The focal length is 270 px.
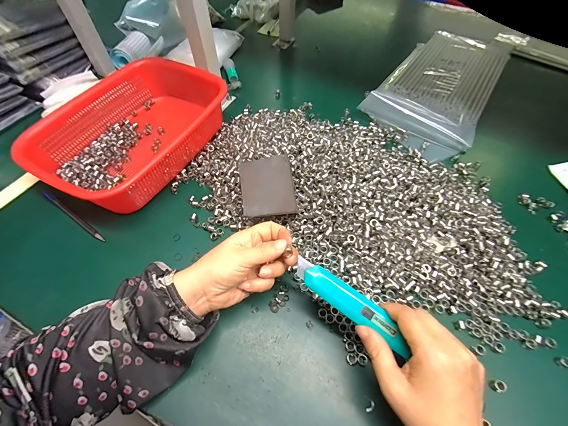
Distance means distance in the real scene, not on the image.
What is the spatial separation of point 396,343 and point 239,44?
72.7 cm

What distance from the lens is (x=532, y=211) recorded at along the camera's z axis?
1.353 ft

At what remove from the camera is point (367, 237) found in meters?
0.362

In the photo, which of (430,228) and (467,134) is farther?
(467,134)

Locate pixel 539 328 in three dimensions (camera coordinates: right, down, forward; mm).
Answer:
(292, 132, 310)

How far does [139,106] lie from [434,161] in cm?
55.5

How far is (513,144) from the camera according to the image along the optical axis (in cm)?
51.2

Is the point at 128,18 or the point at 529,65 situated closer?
the point at 529,65

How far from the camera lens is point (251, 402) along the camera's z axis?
10.58 inches

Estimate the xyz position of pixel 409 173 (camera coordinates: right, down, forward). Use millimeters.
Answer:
(190, -60, 410)

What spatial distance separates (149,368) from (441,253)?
362 mm

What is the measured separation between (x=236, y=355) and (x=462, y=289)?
0.277 metres

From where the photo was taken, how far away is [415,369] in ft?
0.681

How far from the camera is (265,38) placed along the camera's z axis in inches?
29.20

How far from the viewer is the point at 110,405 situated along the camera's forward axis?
253 millimetres

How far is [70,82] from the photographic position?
55.6 cm

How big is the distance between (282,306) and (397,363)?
138mm

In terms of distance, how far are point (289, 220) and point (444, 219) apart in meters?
0.210

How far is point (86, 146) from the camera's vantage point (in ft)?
1.503

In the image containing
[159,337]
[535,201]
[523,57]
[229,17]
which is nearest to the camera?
[159,337]

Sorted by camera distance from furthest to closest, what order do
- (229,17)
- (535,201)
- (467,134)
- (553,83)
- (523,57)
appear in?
(229,17), (523,57), (553,83), (467,134), (535,201)

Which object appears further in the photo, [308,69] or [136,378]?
[308,69]

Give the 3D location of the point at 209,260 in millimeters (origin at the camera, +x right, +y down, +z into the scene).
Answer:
(-74, 48, 270)
